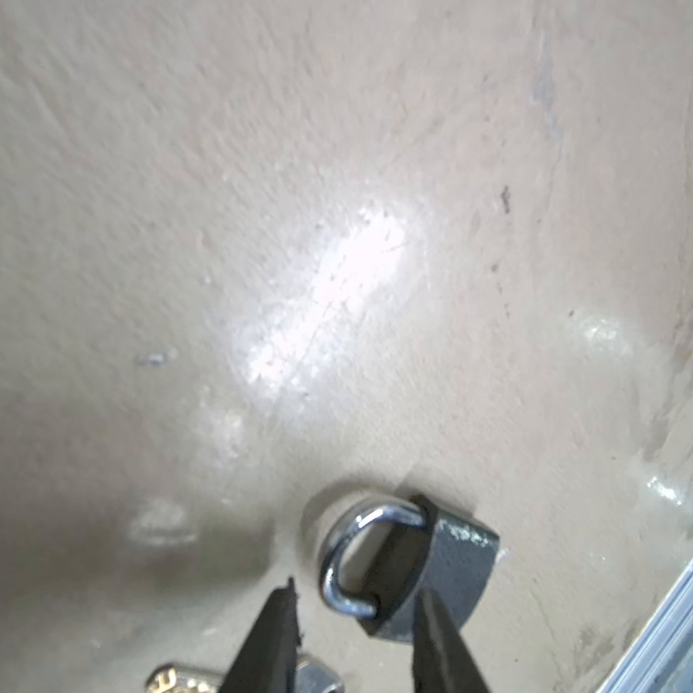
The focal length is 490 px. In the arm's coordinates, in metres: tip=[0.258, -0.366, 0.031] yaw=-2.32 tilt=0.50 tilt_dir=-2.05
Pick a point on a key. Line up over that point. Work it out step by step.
Key: at (318, 686)
Spot straight below the gripper: (320, 566)
Error right in the image ~ 0.000 m
Error up in the image ~ -0.038 m
Image right, in the arm's axes = (cos(yaw), sin(yaw)) = (cos(-2.32), sin(-2.32)) = (-0.681, -0.732)
Image up, in the arm's axes = (-sin(yaw), cos(yaw)) = (0.732, -0.681)
Move = error right * image right + error up * image up = 0.000 * (-0.681, -0.732) + (-0.038) * (0.732, -0.681) = (-0.028, 0.026) m
Target = tip + move = (0.258, -0.366) + (-0.028, 0.026) = (0.230, -0.340) m
Distance to move = sqrt((-0.028)**2 + 0.026**2) = 0.038 m
Lined up already (within 0.02 m)? 0.038 >= 0.02, so no
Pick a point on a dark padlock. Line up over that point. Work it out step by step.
Dark padlock: at (448, 567)
Spot straight below the gripper: (320, 566)
Error right in the image ~ 0.029 m
Error up in the image ~ -0.006 m
Image right, in the arm's axes = (cos(yaw), sin(yaw)) = (cos(-2.32), sin(-2.32)) = (-0.681, -0.732)
Image up, in the arm's axes = (-sin(yaw), cos(yaw)) = (0.732, -0.681)
Move = error right * image right + error up * image up = 0.029 * (-0.681, -0.732) + (-0.006) * (0.732, -0.681) = (-0.024, -0.017) m
Target = tip + move = (0.258, -0.366) + (-0.024, -0.017) = (0.234, -0.383) m
Distance to move = sqrt((-0.024)**2 + (-0.017)**2) = 0.029 m
Lined up already (within 0.02 m)? 0.029 >= 0.02, so no
